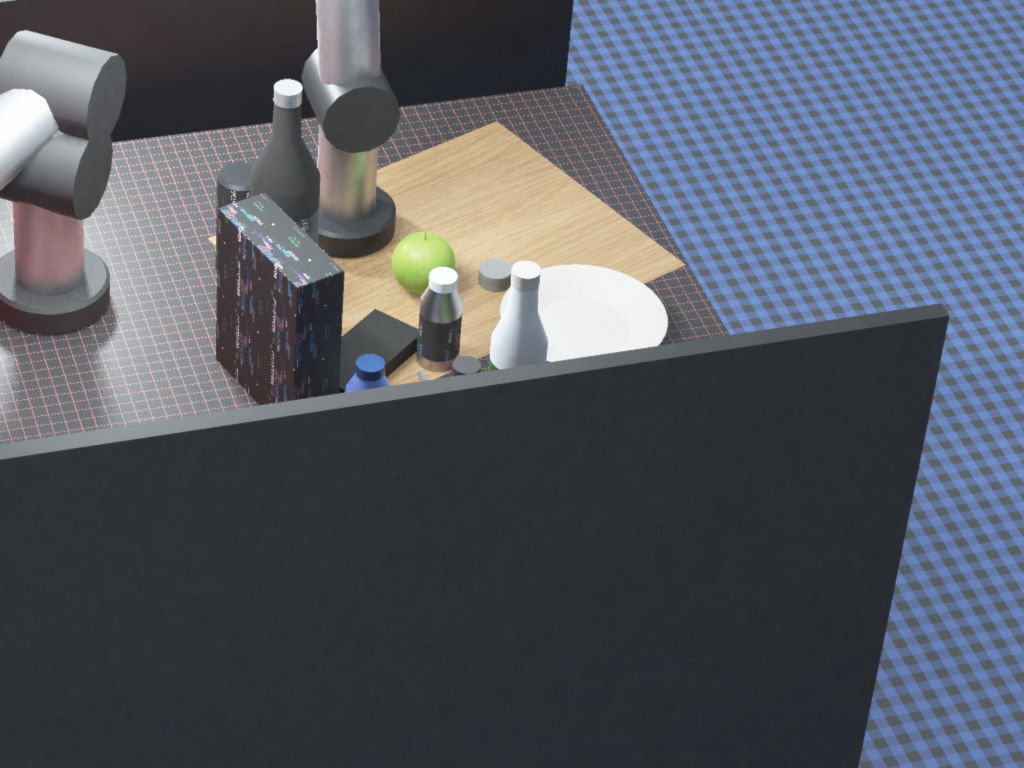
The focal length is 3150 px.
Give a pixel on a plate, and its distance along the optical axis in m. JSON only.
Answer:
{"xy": [596, 312], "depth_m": 3.575}

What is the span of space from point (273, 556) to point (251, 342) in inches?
19.11

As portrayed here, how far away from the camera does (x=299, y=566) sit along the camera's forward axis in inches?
116.52

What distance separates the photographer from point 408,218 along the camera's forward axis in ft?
12.121

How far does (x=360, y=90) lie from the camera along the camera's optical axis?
3.488 metres

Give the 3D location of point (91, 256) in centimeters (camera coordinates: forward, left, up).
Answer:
(353.8, 47.2, 14.3)

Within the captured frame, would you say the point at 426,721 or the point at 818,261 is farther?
the point at 818,261

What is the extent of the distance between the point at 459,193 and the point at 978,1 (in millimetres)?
1838

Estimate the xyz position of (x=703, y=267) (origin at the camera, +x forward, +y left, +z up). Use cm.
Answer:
(468.4, -28.4, 17.3)

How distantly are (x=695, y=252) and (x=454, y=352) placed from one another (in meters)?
1.297

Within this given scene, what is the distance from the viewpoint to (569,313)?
3.570 m

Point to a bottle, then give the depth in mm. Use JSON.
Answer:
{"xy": [439, 322], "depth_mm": 3433}

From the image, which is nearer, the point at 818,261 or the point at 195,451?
the point at 195,451

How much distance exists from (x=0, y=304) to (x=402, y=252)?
1.479ft

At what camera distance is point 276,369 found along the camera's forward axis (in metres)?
3.346

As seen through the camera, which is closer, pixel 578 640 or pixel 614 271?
pixel 578 640

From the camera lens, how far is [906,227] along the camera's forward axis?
15.744ft

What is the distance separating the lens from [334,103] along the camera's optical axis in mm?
3489

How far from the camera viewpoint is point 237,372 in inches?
135.11
